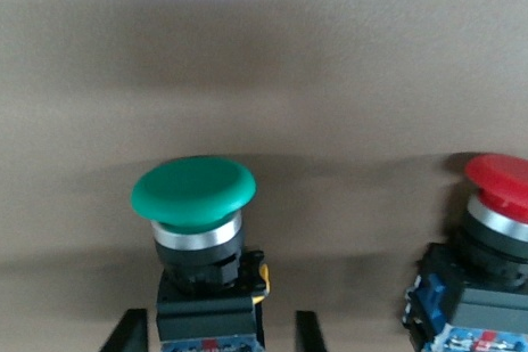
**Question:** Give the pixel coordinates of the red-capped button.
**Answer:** (518,264)

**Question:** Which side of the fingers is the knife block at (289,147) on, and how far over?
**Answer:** can't see any knife block

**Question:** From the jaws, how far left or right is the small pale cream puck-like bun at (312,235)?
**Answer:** small pale cream puck-like bun not found

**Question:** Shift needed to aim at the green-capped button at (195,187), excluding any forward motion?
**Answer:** left 7 mm / up 59 mm

